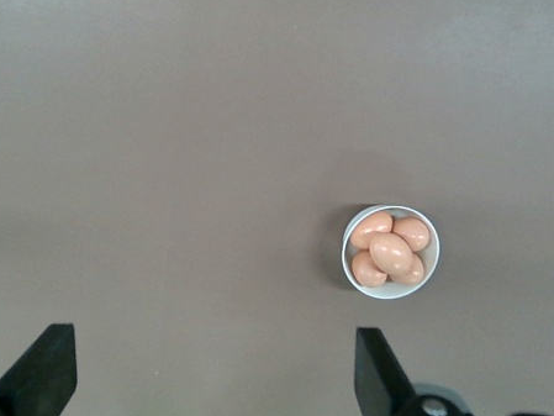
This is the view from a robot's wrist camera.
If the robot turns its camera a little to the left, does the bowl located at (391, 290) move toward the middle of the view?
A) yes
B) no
B) no
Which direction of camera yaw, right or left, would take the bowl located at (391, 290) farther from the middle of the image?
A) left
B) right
A) left
